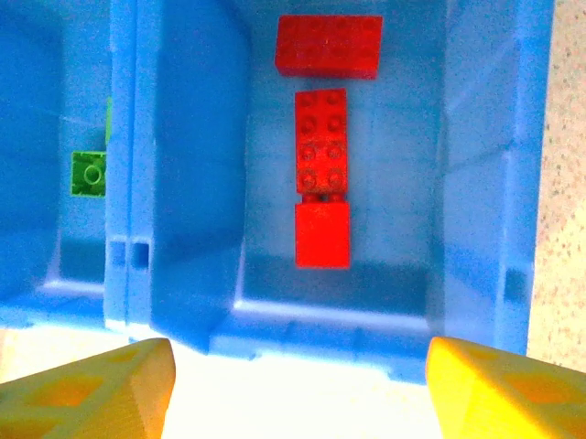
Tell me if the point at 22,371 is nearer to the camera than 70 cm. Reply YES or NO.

YES

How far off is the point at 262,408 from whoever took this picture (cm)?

25.9 cm, roughly.

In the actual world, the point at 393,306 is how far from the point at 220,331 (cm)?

Estimated: 11.2 cm.

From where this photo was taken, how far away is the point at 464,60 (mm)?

About 181 mm.

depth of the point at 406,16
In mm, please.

Roughly 225 mm.

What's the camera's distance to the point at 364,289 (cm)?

Close to 23.8 cm.

